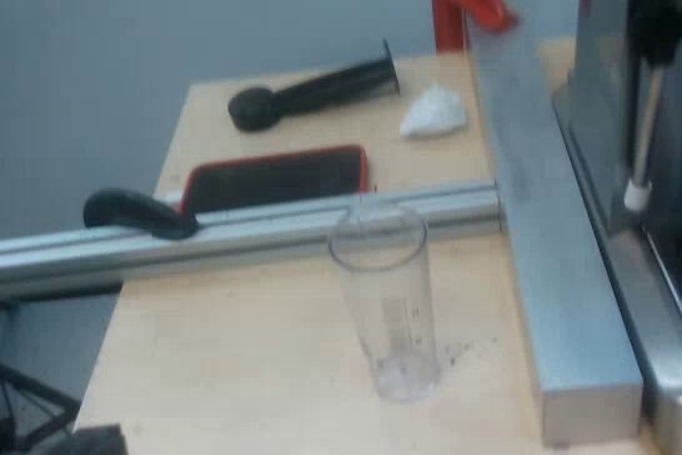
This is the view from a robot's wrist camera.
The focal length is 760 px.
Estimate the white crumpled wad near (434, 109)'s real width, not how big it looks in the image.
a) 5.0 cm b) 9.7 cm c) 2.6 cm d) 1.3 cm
a) 5.0 cm
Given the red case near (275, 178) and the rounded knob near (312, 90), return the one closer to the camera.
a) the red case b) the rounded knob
a) the red case
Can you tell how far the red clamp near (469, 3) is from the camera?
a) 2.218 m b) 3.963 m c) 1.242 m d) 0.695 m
d) 0.695 m
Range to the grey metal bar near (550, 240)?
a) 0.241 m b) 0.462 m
b) 0.462 m
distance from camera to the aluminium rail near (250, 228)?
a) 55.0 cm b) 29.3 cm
a) 55.0 cm
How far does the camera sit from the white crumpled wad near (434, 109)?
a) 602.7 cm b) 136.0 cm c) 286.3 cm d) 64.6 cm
d) 64.6 cm
